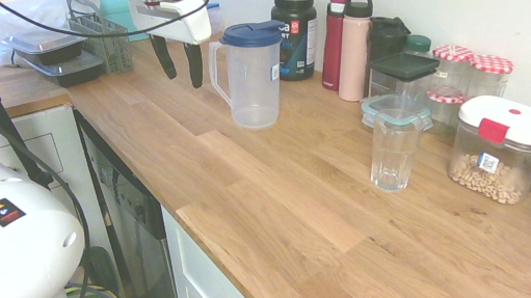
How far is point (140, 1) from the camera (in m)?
0.73
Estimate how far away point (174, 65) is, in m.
0.82
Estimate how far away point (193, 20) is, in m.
0.67
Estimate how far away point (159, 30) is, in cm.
74.1
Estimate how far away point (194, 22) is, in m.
0.67
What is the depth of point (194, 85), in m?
0.77
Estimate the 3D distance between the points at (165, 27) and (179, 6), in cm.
8.4
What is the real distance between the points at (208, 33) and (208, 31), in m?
0.003
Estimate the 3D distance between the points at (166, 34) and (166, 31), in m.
0.007
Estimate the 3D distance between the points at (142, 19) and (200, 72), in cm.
14.5
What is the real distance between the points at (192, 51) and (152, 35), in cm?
11.5
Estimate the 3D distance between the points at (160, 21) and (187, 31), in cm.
7.7
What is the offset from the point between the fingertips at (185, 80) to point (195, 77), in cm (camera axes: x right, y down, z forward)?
3.1, 0.0, -4.6
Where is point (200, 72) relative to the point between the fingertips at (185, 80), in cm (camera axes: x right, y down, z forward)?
3.8, -1.0, -4.3
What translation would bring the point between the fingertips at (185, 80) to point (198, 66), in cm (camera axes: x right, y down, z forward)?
3.8, -1.8, -5.1
